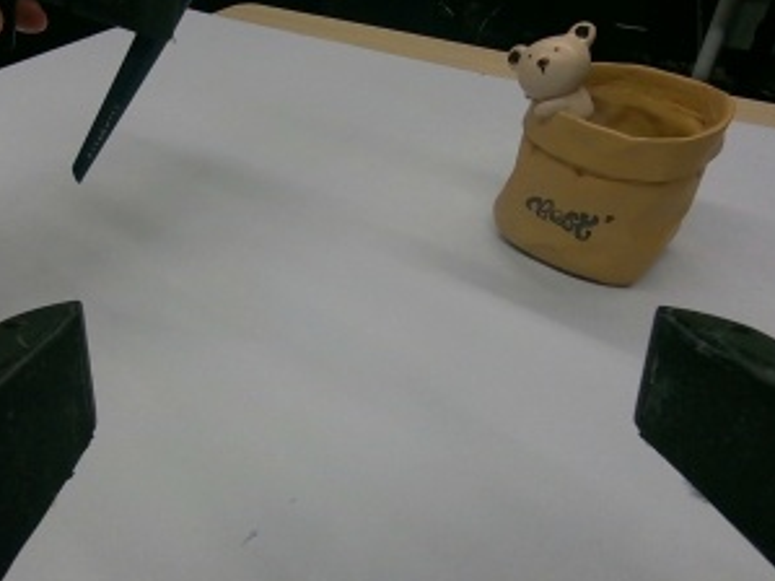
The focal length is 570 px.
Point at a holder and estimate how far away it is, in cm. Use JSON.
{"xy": [610, 172], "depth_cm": 22.5}
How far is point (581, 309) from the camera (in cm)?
25.2
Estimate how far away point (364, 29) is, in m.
0.608
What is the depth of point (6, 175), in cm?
39.8
